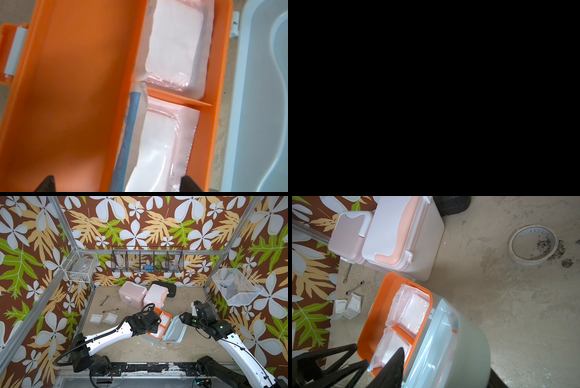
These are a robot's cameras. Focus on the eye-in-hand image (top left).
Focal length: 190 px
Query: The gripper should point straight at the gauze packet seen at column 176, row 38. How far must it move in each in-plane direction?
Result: 5.3 cm right / 4.4 cm up
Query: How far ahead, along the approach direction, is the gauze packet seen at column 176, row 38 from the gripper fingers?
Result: 10.9 cm
